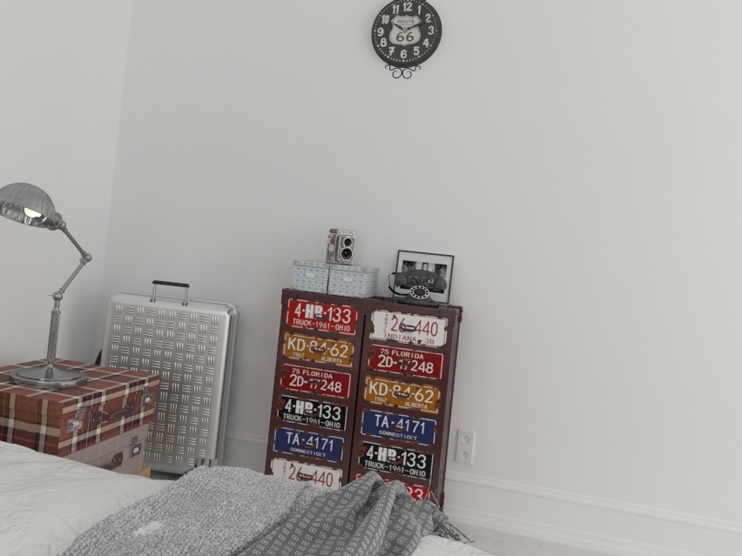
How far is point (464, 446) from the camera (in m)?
3.379
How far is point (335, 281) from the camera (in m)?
3.371
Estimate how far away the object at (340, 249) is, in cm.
344.0
